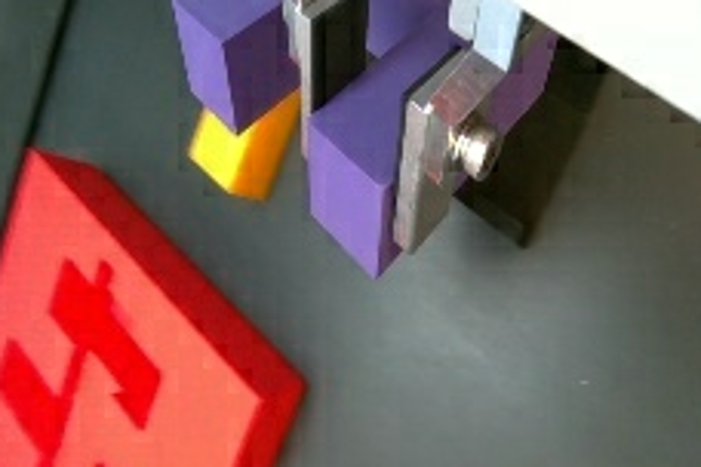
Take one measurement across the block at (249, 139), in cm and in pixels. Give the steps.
Physical size ~ 5.1 cm
Opposite edges: (201, 123), (283, 150)
Size in the image = sqrt((283 - 201)**2 + (150 - 123)**2) = 86 px
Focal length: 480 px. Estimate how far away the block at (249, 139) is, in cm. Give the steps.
Distance = focal length * physical size / size in the image = 480 * 5.1 / 86 = 28.5 cm
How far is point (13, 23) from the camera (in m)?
0.39
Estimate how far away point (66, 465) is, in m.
0.34
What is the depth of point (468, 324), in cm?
26.3
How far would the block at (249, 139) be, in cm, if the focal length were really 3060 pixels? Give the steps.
Distance = focal length * physical size / size in the image = 3060 * 5.1 / 86 = 181.5 cm
